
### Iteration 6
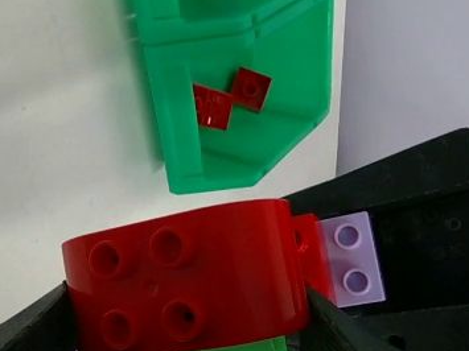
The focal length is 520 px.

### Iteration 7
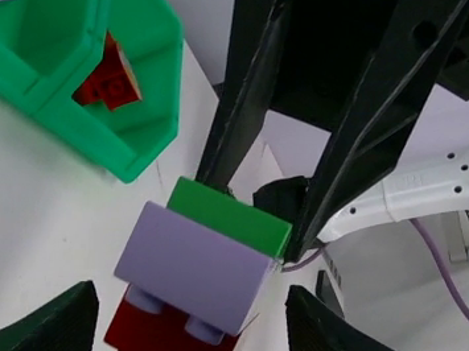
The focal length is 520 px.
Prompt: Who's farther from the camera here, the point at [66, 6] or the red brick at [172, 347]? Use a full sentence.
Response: Given the point at [66, 6] and the red brick at [172, 347], the farther one from the lens is the point at [66, 6].

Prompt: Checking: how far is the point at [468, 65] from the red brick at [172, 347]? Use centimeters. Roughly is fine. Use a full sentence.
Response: In the real scene, the point at [468, 65] and the red brick at [172, 347] are separated by 24 centimetres, point to point.

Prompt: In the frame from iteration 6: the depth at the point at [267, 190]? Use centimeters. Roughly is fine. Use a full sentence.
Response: From the lens, the point at [267, 190] is about 61 centimetres away.

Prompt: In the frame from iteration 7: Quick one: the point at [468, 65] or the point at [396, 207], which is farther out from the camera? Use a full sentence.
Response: From the camera's viewpoint, the farther of the point at [396, 207] and the point at [468, 65] is the point at [396, 207].

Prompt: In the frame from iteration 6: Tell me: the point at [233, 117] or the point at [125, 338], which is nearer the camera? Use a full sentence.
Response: Measured from the camera, the closer of the point at [233, 117] and the point at [125, 338] is the point at [125, 338].

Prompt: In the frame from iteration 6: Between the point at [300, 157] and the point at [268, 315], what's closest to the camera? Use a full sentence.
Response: Of the point at [300, 157] and the point at [268, 315], the shallower in depth is the point at [268, 315].

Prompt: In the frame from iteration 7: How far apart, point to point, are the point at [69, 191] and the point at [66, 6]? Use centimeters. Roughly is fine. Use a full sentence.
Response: In the real scene, the point at [69, 191] and the point at [66, 6] are separated by 15 centimetres, point to point.

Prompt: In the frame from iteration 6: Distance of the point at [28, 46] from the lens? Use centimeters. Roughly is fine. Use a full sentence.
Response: The estimated depth of the point at [28, 46] from the camera is 31 centimetres.

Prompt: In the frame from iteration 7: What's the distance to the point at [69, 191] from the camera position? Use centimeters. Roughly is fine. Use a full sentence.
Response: The camera depth at the point at [69, 191] is 45 centimetres.

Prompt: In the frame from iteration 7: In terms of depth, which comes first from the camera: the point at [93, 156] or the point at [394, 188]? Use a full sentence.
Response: From the camera's viewpoint, the closer of the point at [93, 156] and the point at [394, 188] is the point at [93, 156].

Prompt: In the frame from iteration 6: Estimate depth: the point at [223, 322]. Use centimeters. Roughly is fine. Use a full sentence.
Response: The point at [223, 322] lies at roughly 11 centimetres from the camera.

